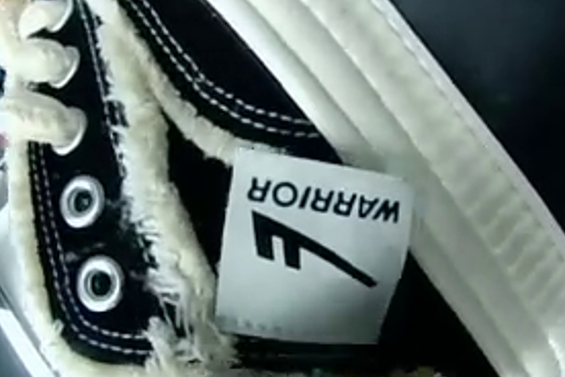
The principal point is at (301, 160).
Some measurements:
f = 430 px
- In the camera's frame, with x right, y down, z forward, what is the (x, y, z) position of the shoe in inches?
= (-1.0, -1.3, 3.5)
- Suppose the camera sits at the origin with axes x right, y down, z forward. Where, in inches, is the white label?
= (0.0, 0.4, 3.0)
